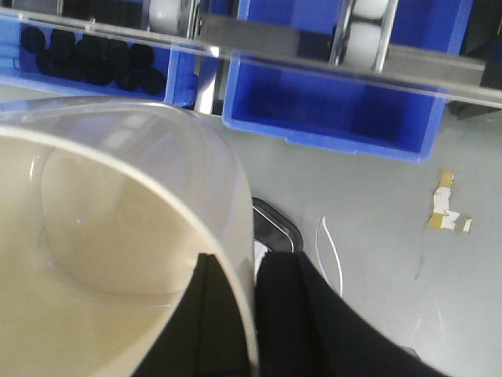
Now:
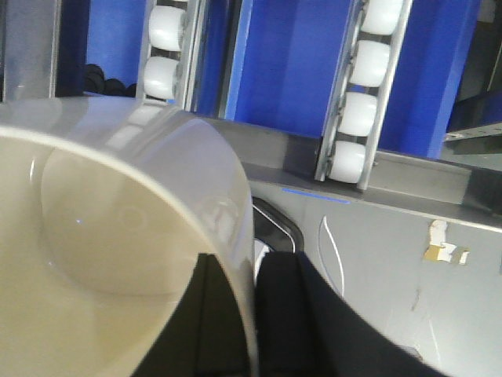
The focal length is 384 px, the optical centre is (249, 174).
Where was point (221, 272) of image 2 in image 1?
on the gripper
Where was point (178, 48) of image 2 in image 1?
out of view
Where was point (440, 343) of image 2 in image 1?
[444, 310]
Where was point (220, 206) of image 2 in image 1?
moved
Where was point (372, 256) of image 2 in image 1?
[376, 224]
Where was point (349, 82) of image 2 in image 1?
out of view
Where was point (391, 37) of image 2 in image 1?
out of view
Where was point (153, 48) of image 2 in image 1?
out of view
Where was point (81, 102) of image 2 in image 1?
moved
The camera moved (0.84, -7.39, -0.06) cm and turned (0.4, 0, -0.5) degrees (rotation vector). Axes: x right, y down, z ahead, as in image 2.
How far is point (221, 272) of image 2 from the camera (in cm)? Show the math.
Match in image 1: it moves with the camera, so can't triangulate
Depth by eye ≈ 9.6 cm
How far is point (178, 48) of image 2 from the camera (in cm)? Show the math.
Match in image 1: out of view, so can't triangulate
Depth by eye ≈ 28.8 cm
